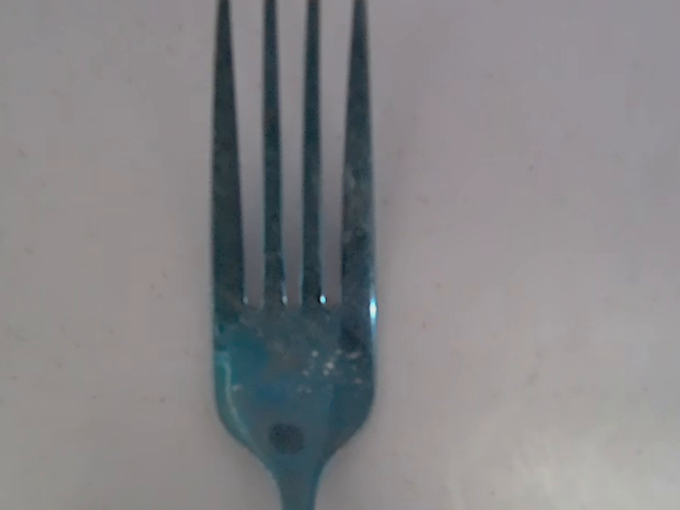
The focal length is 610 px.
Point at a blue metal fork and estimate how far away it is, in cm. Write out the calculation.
Pixel: (292, 351)
Edges: (214, 323), (375, 321)
Size in pixels = sqrt((375 - 214)^2 + (323 - 321)^2) = 161 px
Physical size ≈ 2.2 cm
Distance = focal length * physical size / size in pixels = 610 * 2.2 / 161 = 8.3 cm
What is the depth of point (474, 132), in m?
0.083
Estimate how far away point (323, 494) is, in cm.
8.9
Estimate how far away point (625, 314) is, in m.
0.086
